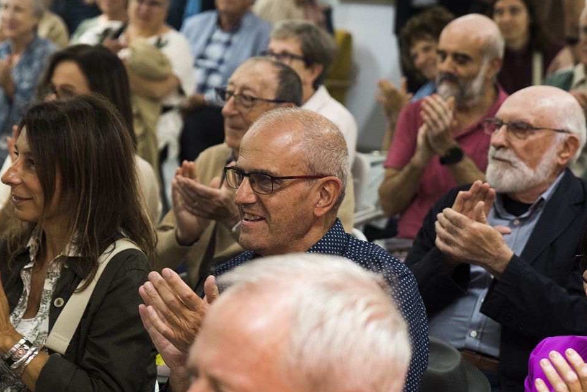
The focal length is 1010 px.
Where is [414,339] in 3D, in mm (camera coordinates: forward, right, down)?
(2142, 251, 299)

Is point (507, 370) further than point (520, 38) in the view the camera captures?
No

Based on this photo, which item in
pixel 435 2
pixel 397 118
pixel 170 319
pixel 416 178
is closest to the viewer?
pixel 170 319

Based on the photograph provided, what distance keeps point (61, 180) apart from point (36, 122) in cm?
15

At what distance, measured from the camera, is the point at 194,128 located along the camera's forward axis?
5033 millimetres

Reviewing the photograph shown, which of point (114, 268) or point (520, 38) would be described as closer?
point (114, 268)

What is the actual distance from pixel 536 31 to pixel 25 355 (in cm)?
429

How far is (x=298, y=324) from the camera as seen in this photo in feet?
4.08

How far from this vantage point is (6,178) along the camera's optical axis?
7.47 feet

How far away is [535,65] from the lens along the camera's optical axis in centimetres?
578

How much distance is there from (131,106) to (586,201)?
172cm

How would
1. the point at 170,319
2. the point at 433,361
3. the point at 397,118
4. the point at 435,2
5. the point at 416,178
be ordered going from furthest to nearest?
the point at 435,2, the point at 397,118, the point at 416,178, the point at 433,361, the point at 170,319

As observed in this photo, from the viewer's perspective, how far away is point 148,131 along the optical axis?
4.64m

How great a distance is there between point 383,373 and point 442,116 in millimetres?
2463

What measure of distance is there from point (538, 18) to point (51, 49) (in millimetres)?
2656

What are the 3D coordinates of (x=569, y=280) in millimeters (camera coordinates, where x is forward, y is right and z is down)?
(2855, 755, 231)

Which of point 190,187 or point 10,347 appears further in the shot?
point 190,187

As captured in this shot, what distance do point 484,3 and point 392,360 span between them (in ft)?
17.6

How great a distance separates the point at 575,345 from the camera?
2162 mm

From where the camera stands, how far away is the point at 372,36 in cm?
785

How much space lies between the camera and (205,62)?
18.9ft

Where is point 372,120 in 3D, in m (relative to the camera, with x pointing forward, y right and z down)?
(7.84, 0.60, -0.58)

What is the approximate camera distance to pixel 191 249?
3281 millimetres
